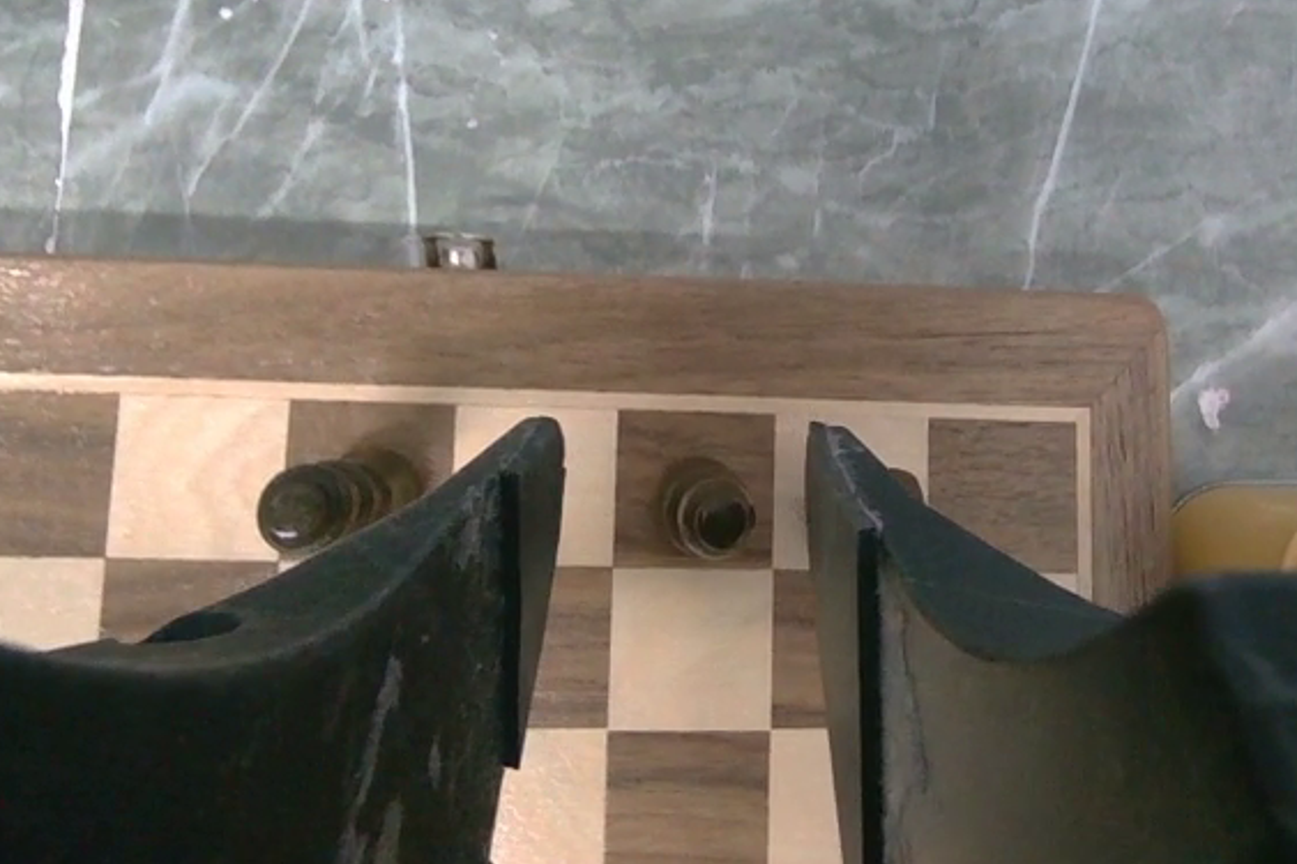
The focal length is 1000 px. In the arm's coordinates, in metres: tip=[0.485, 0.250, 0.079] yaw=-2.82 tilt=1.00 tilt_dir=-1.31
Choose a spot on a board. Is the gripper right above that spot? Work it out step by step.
Board: at (17, 427)
Where the gripper would land: (672, 452)
Offset right in the picture: about -0.120 m
Offset up in the picture: about 0.004 m
Picture right, in the arm's axes = (cos(yaw), sin(yaw)) = (cos(-2.82), sin(-2.82)) = (-0.949, -0.316)
Picture up, in the arm's axes = (-sin(yaw), cos(yaw)) = (0.316, -0.949)
Move = offset right * picture right + offset up * picture up = -0.120 * (-0.949, -0.316) + 0.004 * (0.316, -0.949) = (0.115, 0.034) m
Goal = tip + move = (0.485, 0.250) + (0.115, 0.034) = (0.600, 0.284) m
Length of the move = sqrt(0.115^2 + 0.034^2) = 0.120 m
Lined up (within 0.02 m)? 0.120 >= 0.02, so no
